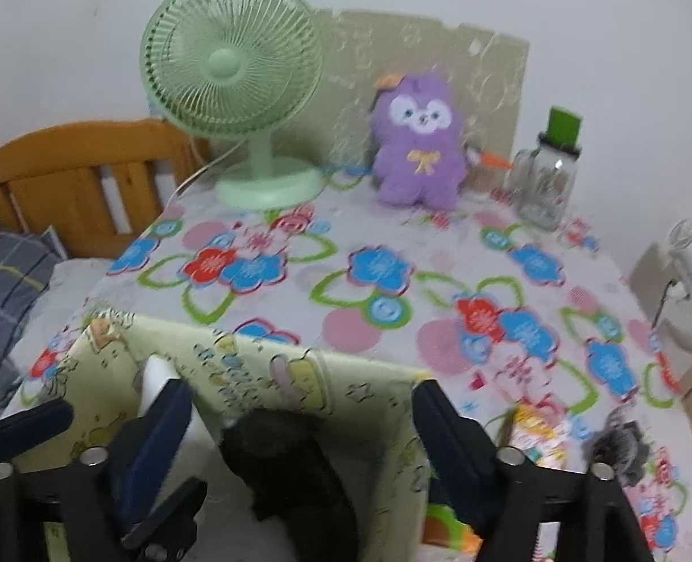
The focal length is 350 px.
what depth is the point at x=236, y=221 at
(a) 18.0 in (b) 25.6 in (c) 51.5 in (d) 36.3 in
a
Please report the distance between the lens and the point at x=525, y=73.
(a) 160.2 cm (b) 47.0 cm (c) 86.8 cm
b
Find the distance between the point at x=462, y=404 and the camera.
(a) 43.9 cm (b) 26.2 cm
b
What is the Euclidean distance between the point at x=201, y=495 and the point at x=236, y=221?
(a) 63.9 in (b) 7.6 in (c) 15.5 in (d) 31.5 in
c
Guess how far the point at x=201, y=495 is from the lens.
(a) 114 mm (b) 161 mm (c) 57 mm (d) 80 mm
a
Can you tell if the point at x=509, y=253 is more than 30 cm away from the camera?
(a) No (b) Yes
b
